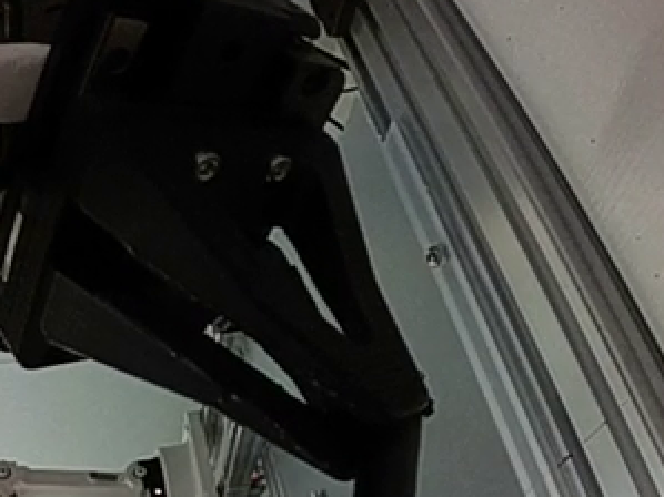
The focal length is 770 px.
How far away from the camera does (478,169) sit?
1.114ft

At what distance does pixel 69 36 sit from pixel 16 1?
0.05 metres

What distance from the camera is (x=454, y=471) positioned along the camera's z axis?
0.39 meters

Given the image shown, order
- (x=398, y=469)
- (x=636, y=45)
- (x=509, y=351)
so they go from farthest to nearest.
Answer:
(x=509, y=351) → (x=636, y=45) → (x=398, y=469)

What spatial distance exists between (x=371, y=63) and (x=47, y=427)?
1973mm

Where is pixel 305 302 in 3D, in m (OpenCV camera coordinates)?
(-0.005, 0.010, 0.143)

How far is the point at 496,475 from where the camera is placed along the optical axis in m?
0.34

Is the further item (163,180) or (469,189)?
(469,189)

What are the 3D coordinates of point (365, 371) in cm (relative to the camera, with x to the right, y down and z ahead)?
(0.6, 2.3, 14.0)

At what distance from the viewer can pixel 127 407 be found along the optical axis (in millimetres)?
2117

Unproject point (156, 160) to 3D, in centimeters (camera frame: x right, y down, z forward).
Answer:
(-3.4, -1.7, 14.7)

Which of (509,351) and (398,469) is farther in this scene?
(509,351)

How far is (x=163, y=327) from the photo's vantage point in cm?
15.1

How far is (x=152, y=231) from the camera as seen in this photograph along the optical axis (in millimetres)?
143

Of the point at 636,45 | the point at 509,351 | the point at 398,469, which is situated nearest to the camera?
the point at 398,469

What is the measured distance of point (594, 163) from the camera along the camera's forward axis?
0.28m

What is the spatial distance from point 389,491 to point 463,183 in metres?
0.25

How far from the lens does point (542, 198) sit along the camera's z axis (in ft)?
0.99

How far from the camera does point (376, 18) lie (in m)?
0.43

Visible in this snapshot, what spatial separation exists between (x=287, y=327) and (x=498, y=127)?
0.21 metres

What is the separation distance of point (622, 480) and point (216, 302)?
18.6cm

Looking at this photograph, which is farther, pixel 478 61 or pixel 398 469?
pixel 478 61

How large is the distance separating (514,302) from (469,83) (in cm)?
10.4
